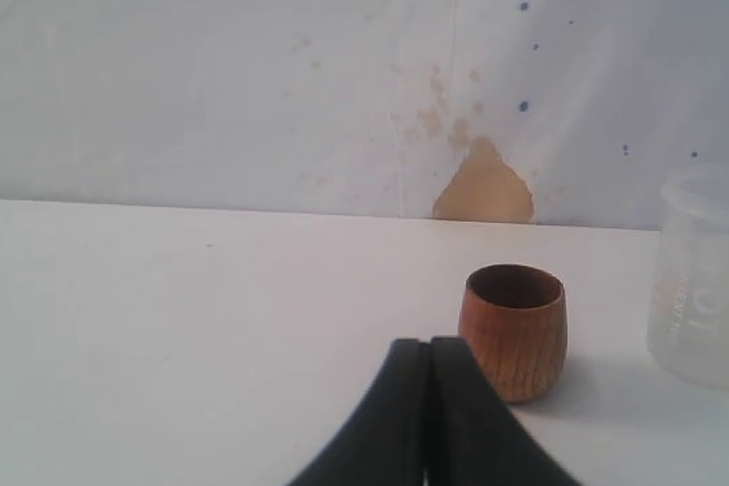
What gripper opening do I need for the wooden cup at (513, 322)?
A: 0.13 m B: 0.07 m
B

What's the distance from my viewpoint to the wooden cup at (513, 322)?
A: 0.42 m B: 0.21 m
A

